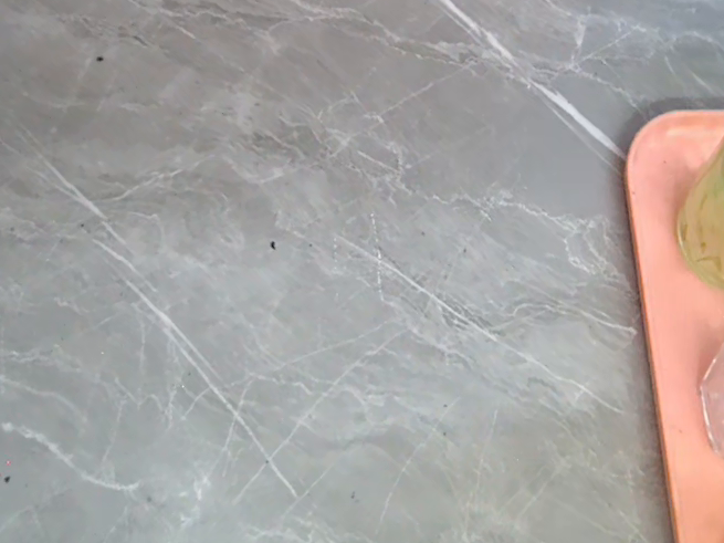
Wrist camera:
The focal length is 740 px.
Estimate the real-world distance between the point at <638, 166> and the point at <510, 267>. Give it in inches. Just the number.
3.3

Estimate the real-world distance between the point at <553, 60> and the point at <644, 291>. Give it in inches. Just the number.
5.0

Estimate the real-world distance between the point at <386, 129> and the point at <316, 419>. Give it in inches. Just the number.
5.3

